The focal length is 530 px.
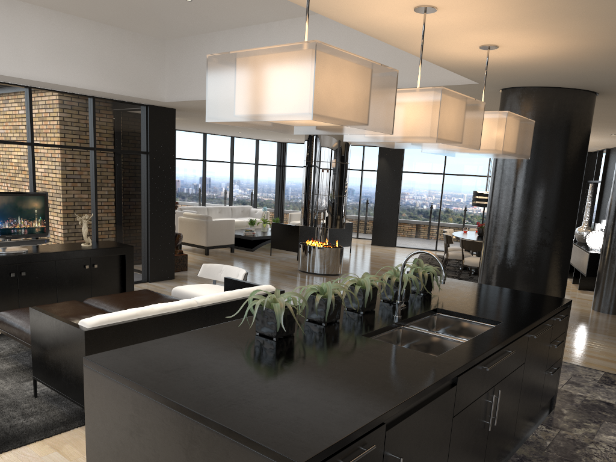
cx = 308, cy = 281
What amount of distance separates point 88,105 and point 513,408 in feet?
22.3

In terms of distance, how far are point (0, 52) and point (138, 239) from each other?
320 centimetres

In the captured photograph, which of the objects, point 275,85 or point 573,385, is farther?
point 573,385

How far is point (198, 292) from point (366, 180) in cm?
1050

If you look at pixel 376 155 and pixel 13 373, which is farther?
pixel 376 155

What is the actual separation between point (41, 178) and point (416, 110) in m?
6.05

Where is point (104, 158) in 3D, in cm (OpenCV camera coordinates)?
(-293, -178, 767)

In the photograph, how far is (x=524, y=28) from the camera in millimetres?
3008

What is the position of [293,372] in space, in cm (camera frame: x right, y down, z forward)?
(-6, 37, 217)

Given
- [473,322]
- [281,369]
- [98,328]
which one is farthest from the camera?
[98,328]

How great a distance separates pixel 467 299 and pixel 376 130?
6.36 ft

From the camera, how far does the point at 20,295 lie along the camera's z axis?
251 inches

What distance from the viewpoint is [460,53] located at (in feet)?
12.1

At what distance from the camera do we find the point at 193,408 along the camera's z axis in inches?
70.7

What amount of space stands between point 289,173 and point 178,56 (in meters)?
9.23

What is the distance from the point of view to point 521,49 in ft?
11.4

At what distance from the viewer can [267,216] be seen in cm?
1496

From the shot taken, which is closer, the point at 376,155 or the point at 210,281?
the point at 210,281

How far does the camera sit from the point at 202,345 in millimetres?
2427

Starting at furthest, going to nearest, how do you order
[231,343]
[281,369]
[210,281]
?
[210,281] > [231,343] > [281,369]

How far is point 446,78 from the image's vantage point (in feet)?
16.2

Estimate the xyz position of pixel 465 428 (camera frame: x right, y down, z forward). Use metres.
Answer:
(0.75, 0.70, 2.53)

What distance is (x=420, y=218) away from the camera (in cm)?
1430
